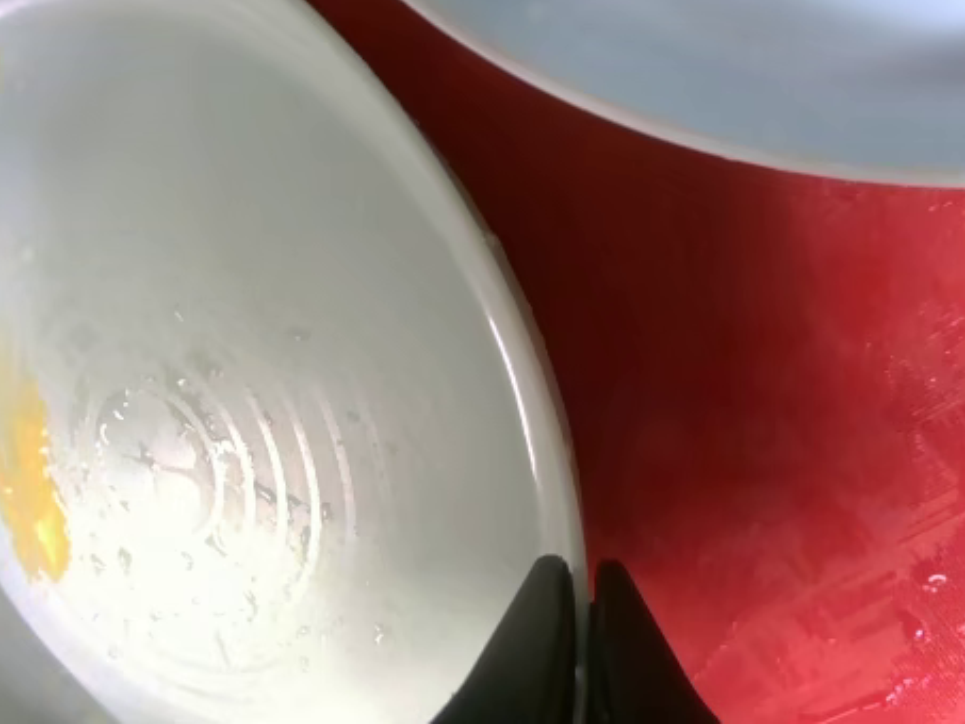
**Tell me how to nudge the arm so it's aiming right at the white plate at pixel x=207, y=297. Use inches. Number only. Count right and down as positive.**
(-2.5, -1.1)

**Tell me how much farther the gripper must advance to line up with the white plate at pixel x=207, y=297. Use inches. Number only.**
1.4

